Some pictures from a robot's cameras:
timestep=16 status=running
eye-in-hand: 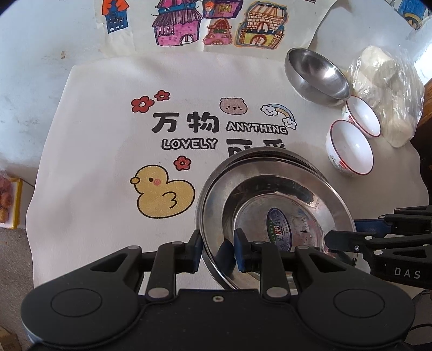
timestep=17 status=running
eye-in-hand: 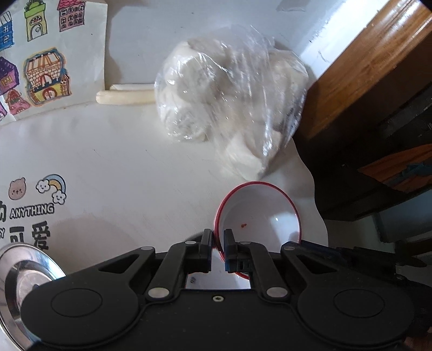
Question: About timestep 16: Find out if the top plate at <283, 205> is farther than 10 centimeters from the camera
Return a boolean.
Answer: true

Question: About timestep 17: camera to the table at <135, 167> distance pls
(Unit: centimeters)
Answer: ~26.1 centimeters

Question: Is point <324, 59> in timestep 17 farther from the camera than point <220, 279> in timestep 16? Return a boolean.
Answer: true

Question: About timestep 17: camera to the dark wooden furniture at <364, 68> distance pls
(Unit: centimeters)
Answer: ~21.0 centimeters

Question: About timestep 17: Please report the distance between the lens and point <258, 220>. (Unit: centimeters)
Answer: ~19.3 centimeters

